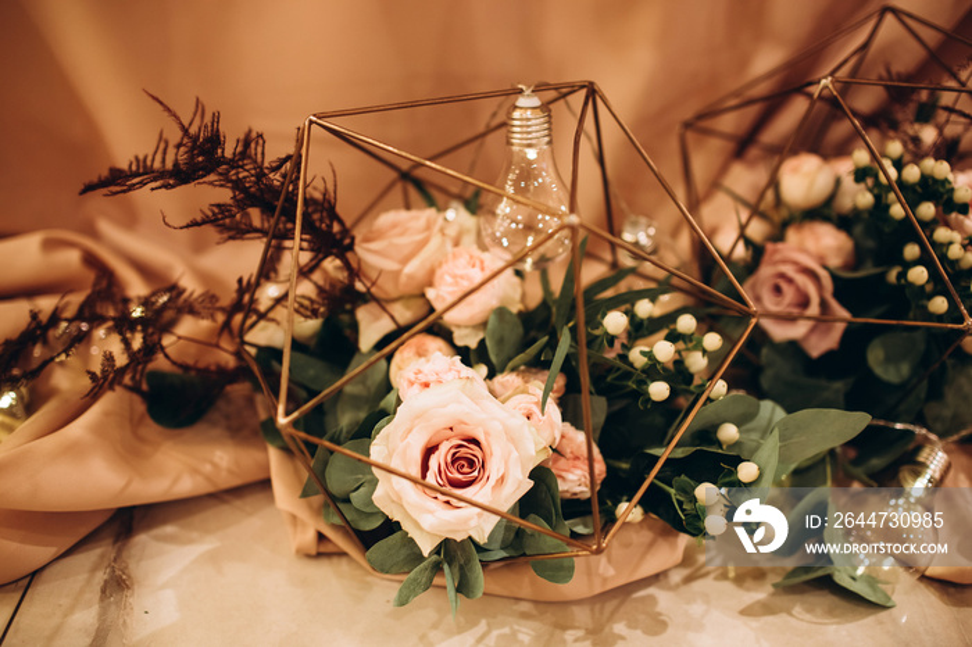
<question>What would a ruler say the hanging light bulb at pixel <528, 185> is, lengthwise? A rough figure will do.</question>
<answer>4 in</answer>
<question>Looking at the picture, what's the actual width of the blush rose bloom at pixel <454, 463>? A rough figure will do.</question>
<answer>3 in</answer>
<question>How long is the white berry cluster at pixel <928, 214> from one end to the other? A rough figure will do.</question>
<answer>4 in</answer>
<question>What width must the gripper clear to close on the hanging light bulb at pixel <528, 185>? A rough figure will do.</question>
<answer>2 in</answer>
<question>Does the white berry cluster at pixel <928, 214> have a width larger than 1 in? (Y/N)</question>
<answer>Y</answer>
